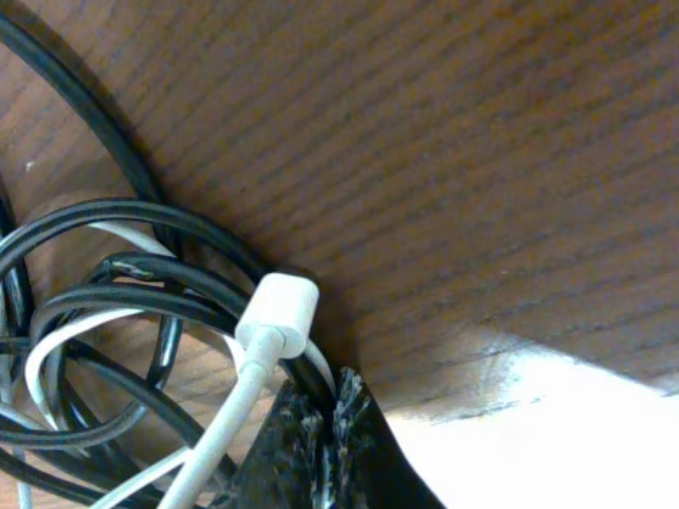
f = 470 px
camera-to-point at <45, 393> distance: 112 millimetres.
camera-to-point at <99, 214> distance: 89 millimetres.
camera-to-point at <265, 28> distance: 71 millimetres.
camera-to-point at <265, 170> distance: 81 millimetres.
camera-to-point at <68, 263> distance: 109 millimetres.
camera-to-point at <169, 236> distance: 92 millimetres.
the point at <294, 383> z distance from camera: 86 millimetres.
